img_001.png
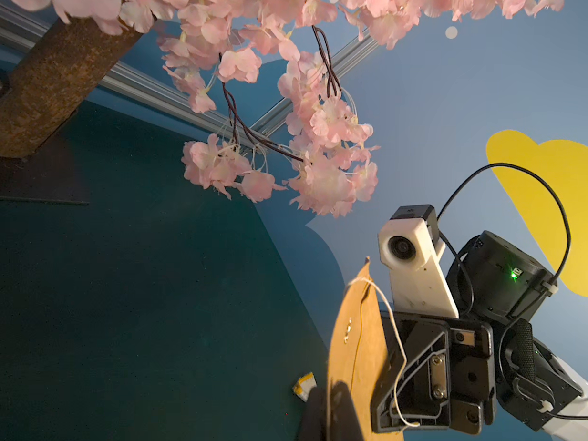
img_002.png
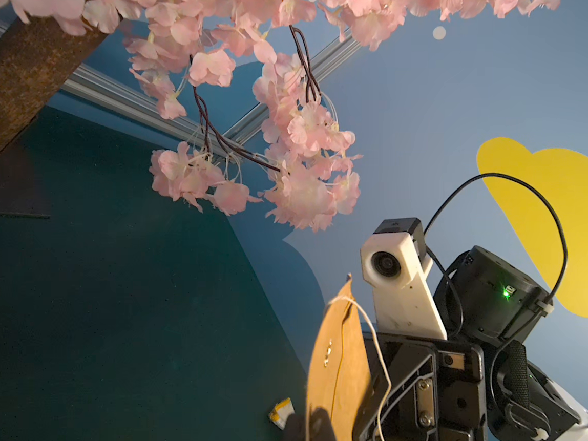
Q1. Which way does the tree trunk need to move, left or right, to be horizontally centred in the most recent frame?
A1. Right.

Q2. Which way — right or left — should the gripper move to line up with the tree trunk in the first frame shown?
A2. Left.

